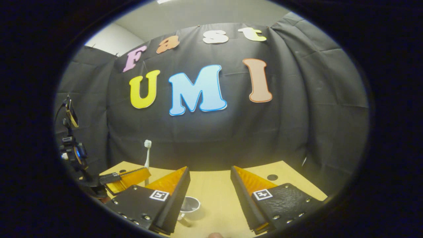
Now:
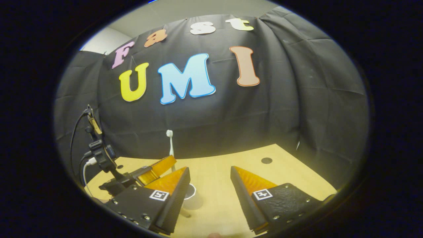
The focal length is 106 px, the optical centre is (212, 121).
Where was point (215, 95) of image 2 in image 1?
[226, 110]
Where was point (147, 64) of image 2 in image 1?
[158, 71]
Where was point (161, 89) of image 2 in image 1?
[171, 100]
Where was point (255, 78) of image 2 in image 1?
[267, 94]
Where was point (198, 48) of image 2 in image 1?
[210, 59]
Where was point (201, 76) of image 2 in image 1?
[212, 89]
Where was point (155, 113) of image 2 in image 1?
[163, 124]
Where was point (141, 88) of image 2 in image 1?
[150, 96]
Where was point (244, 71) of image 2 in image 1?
[257, 86]
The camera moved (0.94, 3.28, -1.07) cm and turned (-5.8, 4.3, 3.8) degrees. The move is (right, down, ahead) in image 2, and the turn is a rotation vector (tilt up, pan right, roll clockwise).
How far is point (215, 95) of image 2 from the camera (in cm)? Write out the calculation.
Match in image 1: (226, 110)
Lens distortion: too large to triangulate
Estimated depth: about 52.0 cm
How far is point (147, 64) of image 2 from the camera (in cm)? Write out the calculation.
Match in image 1: (158, 71)
Lens distortion: too large to triangulate
Estimated depth: about 52.2 cm
